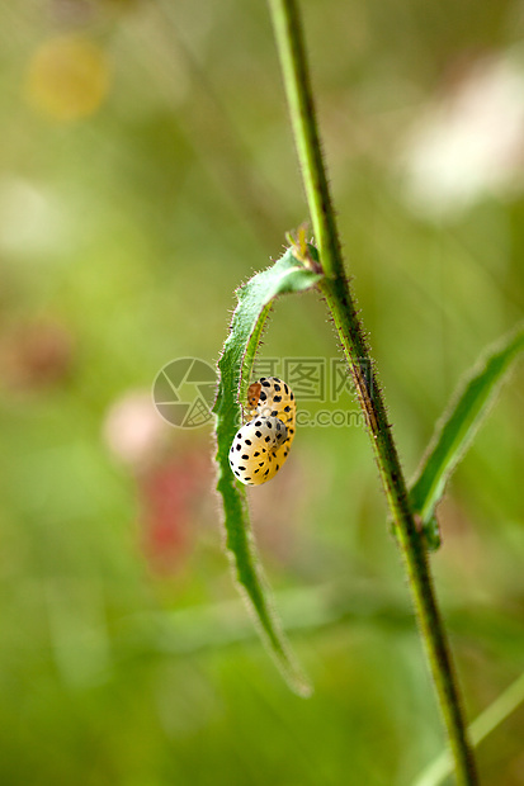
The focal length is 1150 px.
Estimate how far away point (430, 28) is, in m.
0.338
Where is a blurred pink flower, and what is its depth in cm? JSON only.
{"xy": [135, 429], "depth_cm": 22.9}
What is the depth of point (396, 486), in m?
0.141
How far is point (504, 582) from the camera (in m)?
0.234
